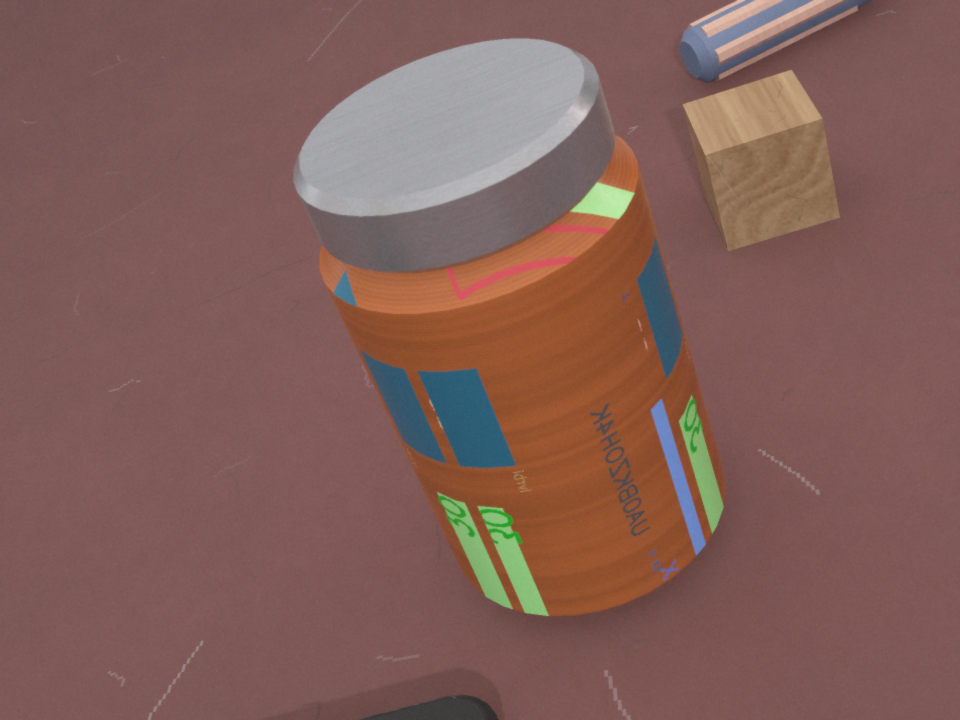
[request] Can you tell me whether the point at (421, 313) or the block at (762, 159) is closer to the camera? Answer in a sentence.
[reply] Of the two, the point at (421, 313) and the block at (762, 159), the one nearest the camera is the point at (421, 313).
[request] Give me the difference in range between the point at (315, 413) and the jar at (518, 321), the first being farther. Answer in a sentence.
[reply] The point at (315, 413) is farther from the camera than the jar at (518, 321) by 134 mm.
[request] From where this photo was taken, how far away is the point at (465, 533)? Answer in a sentence.
[reply] The camera sees the point at (465, 533) at a depth of 249 mm.
[request] Determine whether the point at (728, 462) or the point at (336, 274) is closer to the camera. Answer in a sentence.
[reply] Of the point at (728, 462) and the point at (336, 274), nearest the camera position is the point at (336, 274).
[request] What's the depth of the point at (360, 179) in this frame? Answer in a sentence.
[reply] The distance from the camera to the point at (360, 179) is 208 mm.
[request] depth of the point at (302, 167)
Answer in a sentence.
[reply] In camera coordinates, the point at (302, 167) has a depth of 219 mm.
[request] What is the direct line distance between the jar at (518, 321) and the block at (762, 159)? Answer in a sentence.
[reply] The actual distance between the jar at (518, 321) and the block at (762, 159) is close to 142 mm.
